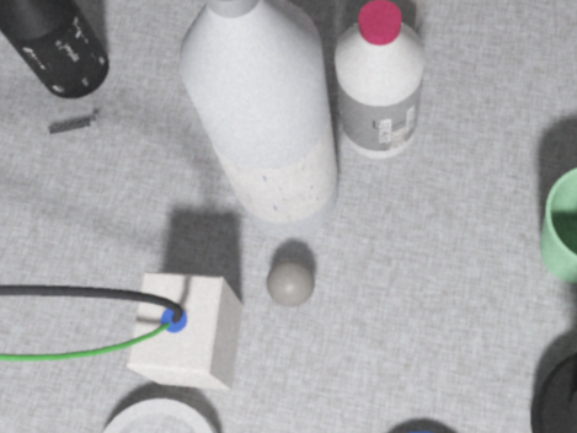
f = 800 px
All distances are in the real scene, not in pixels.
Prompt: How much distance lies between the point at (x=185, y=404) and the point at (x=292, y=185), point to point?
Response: 20.6 cm

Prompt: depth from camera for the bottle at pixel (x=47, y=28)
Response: 65.7 cm

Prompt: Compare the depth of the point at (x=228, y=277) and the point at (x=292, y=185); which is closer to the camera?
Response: the point at (x=292, y=185)

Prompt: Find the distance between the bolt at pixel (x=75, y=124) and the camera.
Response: 73.9 cm

